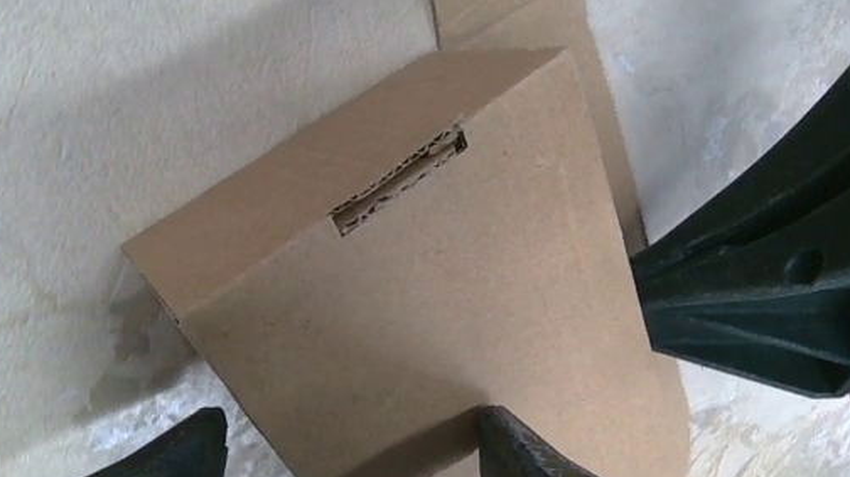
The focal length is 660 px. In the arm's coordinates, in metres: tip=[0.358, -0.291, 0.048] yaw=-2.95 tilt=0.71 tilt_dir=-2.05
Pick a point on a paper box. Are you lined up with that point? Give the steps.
Paper box: pixel (415, 263)
Going straight down, the gripper lands at: (351, 422)
Offset right in the picture ≈ 0.006 m
Offset up in the picture ≈ 0.040 m
Picture right, in the arm's axes = (cos(yaw), sin(yaw)) = (cos(-2.95), sin(-2.95)) = (-0.982, -0.190)
Picture up, in the arm's axes = (-sin(yaw), cos(yaw)) = (0.190, -0.982)
Move = offset right × picture right + offset up × picture up = 0.006 × (-0.982, -0.190) + 0.040 × (0.190, -0.982) = (0.002, -0.040) m
New position = tip + move = (0.358, -0.291) + (0.002, -0.040) = (0.360, -0.331) m
Distance to move = √(0.002² + (-0.040)²) = 0.040 m
Lined up (within 0.02 m)? 0.040 ≥ 0.02, so no
